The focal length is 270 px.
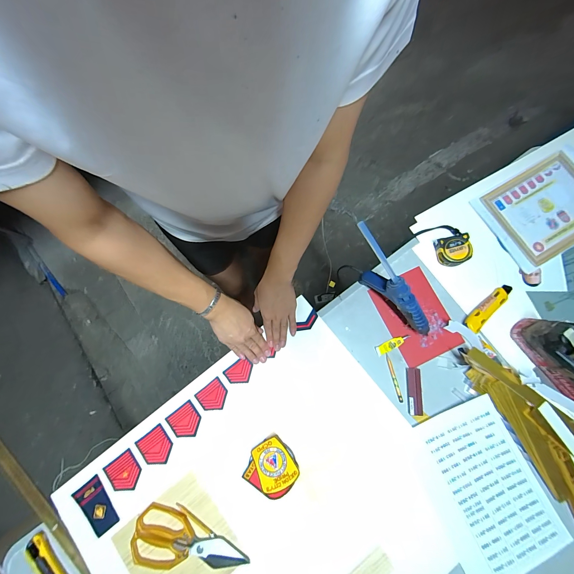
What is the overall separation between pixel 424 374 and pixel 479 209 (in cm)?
41.4

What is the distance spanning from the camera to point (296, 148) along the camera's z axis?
31.0cm

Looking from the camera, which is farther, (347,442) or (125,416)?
(125,416)

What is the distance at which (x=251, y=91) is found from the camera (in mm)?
224

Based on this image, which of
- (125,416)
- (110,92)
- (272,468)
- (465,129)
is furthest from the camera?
(465,129)

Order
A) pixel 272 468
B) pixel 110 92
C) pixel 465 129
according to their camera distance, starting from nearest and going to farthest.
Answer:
pixel 110 92, pixel 272 468, pixel 465 129

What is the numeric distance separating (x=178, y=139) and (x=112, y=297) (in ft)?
4.639

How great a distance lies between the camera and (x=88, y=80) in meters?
0.177

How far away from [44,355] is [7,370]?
158mm

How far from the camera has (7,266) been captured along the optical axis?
1.354 m

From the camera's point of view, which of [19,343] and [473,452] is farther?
[19,343]

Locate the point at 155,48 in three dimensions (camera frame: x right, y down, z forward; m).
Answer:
(-0.084, -0.152, 0.171)

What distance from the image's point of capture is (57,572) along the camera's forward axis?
1.690 ft

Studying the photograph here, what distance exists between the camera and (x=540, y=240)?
24.55 inches

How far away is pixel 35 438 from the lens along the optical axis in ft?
4.071

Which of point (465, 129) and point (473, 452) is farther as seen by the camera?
point (465, 129)

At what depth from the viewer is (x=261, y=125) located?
0.259 m

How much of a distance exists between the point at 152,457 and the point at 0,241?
4.938ft

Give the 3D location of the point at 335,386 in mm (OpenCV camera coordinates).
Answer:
(107, 218, 589)

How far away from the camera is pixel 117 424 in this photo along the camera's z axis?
1.248 meters

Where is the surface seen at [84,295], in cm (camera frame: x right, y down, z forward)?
(-103.3, 4.5, 136.5)

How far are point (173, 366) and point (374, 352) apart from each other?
3.388 ft

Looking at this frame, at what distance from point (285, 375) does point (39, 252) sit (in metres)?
1.569
